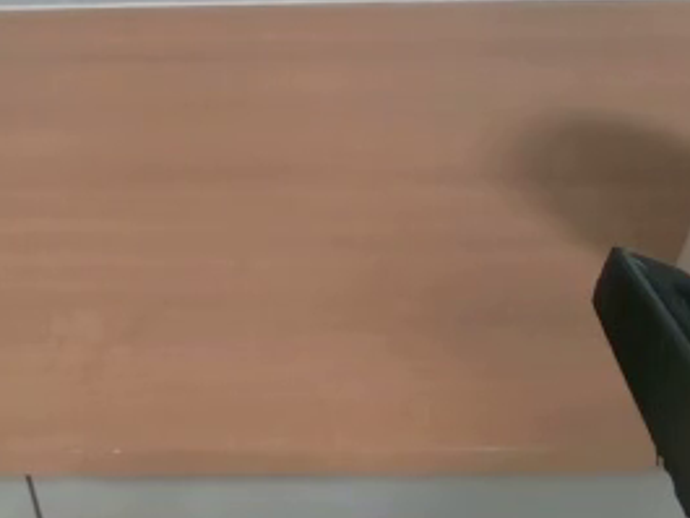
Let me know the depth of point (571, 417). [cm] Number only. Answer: 42.9
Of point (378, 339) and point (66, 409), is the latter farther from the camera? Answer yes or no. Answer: no
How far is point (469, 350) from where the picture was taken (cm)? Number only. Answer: 46.6
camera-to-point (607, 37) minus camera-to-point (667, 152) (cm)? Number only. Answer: 19.9
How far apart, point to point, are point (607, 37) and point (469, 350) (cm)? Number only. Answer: 52.0
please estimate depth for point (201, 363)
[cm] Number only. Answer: 44.1
